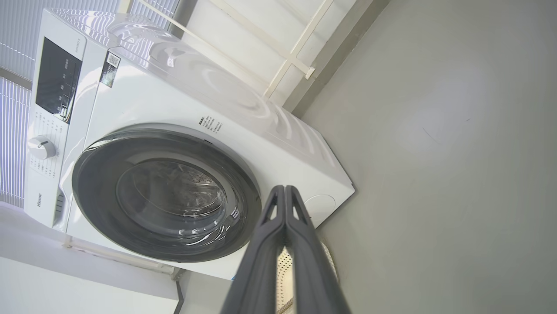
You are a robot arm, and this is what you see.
Question: Please tell me the depth of the point at (90, 115) as seen from the camera.
Answer: The point at (90, 115) sits about 16.9 inches away.

Question: need distance the point at (419, 101) to the point at (313, 54)
Answer: Close to 30.7 inches.

Question: What is the depth value of the point at (364, 23)?
Answer: I'd say 41.4 inches.

Question: What's the distance to the point at (313, 54) from the camera position?
Answer: It's about 47.5 inches away.

Question: Report the depth difference of the point at (318, 48) with respect to the point at (340, 95).
Answer: Looks like 8.1 inches.

